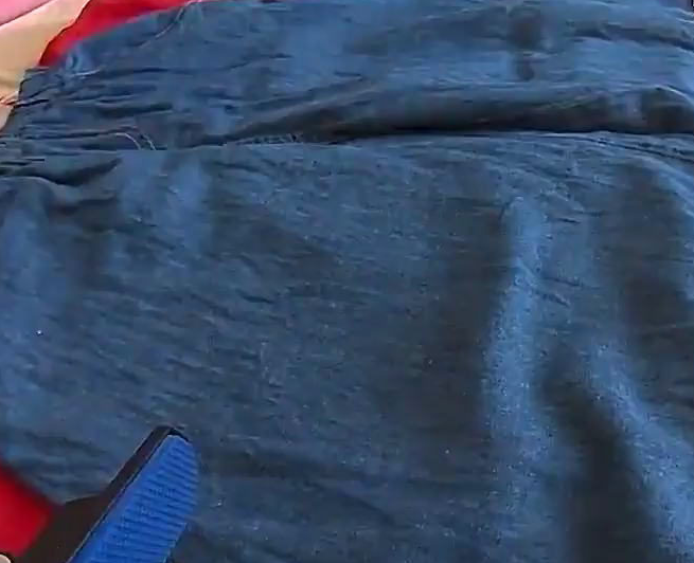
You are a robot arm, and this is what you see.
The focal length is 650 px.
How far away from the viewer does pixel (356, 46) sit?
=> Somewhere near 37.0 centimetres.
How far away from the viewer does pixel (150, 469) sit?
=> Somewhere near 10.2 centimetres.
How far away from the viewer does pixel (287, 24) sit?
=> Somewhere near 37.4 centimetres.
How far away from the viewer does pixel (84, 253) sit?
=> Somewhere near 26.9 centimetres.
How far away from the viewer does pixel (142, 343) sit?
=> Somewhere near 23.6 centimetres.
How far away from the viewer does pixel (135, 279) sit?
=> Somewhere near 25.5 centimetres.
